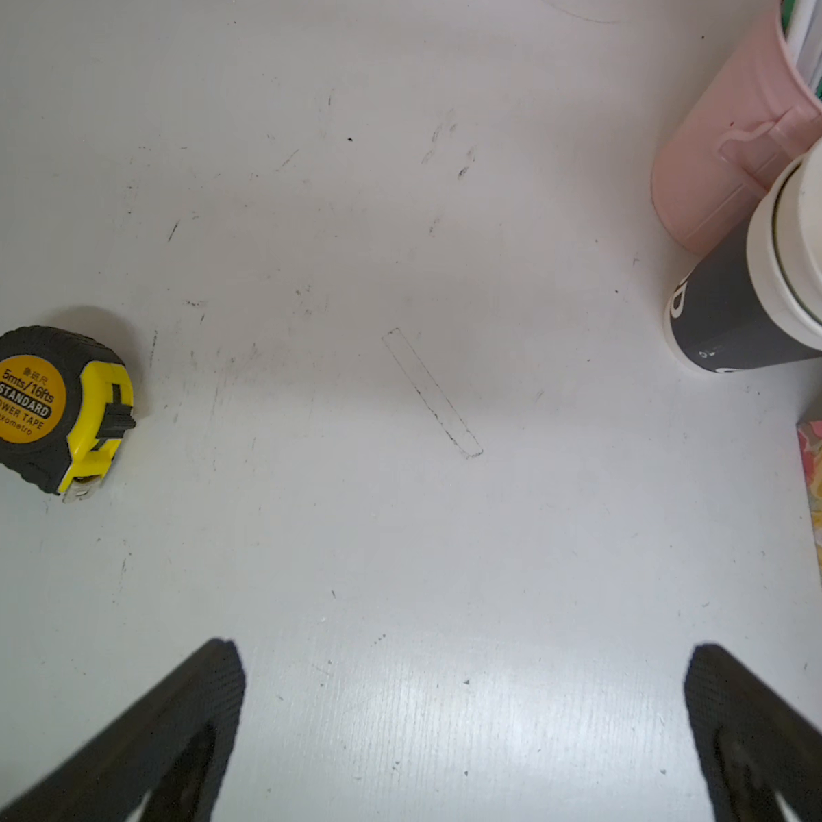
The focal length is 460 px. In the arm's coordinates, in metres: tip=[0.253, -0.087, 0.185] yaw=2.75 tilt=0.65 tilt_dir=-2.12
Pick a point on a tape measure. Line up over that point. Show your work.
Tape measure: at (44, 409)
Where the gripper would land: (423, 562)
Gap right in the image ≈ -0.190 m
Gap up in the image ≈ 0.075 m
Image right, in the arm's axes = (cos(yaw), sin(yaw)) = (cos(2.75), sin(2.75)) = (-0.924, 0.382)
Image up, in the arm's axes = (-sin(yaw), cos(yaw)) = (-0.382, -0.924)
Move = gap right × image right + gap up × image up = -0.190 × (-0.924, 0.382) + 0.075 × (-0.382, -0.924) = (0.147, -0.142) m
Target = tip + move = (0.253, -0.087) + (0.147, -0.142) = (0.400, -0.229) m
Distance to move = √(0.147² + (-0.142)²) = 0.204 m
Already lined up (within 0.02 m)? 0.204 ≥ 0.02, so no
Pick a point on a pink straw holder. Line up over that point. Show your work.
Pink straw holder: at (728, 156)
Where the gripper would land: (423, 562)
Gap right in the image ≈ 0.154 m
Gap up in the image ≈ 0.199 m
Image right, in the arm's axes = (cos(yaw), sin(yaw)) = (cos(2.75), sin(2.75)) = (-0.924, 0.382)
Image up, in the arm's axes = (-sin(yaw), cos(yaw)) = (-0.382, -0.924)
Move = gap right × image right + gap up × image up = 0.154 × (-0.924, 0.382) + 0.199 × (-0.382, -0.924) = (-0.218, -0.125) m
Target = tip + move = (0.253, -0.087) + (-0.218, -0.125) = (0.035, -0.212) m
Distance to move = √((-0.218)² + (-0.125)²) = 0.251 m
Already lined up (within 0.02 m)? 0.251 ≥ 0.02, so no
